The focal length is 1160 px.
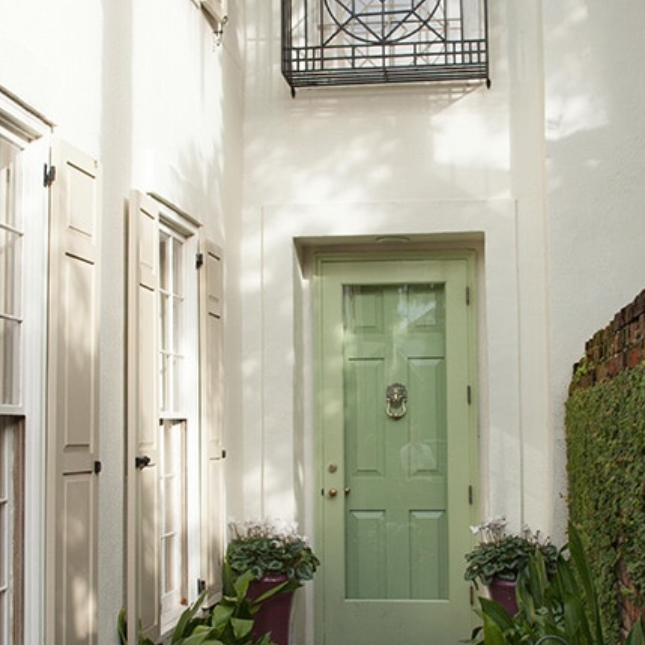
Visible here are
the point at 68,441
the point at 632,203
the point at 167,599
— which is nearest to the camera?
the point at 68,441

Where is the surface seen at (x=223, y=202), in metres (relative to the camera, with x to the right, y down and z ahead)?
(-0.61, -0.74, 7.20)

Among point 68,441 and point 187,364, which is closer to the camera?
point 68,441

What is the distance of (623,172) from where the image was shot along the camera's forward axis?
709 cm

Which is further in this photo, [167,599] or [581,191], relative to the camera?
[581,191]

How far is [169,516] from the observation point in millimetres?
6110

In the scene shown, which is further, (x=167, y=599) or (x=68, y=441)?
(x=167, y=599)

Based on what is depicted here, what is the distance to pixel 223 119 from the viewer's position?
23.7 ft

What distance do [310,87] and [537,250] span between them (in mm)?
1849

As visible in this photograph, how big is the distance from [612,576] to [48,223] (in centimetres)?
251

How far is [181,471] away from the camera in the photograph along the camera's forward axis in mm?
6329

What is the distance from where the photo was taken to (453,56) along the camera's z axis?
25.0ft

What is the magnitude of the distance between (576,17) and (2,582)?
16.3ft

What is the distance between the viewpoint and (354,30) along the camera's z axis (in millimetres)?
7794

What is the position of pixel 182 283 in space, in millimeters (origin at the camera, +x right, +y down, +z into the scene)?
(-767, -214, 6417)

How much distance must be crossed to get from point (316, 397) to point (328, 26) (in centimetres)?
250

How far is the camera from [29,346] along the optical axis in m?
4.37

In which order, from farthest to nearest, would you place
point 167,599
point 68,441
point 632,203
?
point 632,203 → point 167,599 → point 68,441

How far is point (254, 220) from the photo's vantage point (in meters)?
7.69

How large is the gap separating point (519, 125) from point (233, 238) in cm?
198

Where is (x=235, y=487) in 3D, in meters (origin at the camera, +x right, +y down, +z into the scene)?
(-0.55, 1.05, 7.39)

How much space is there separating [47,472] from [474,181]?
4.00m

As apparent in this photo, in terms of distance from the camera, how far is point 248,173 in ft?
25.4
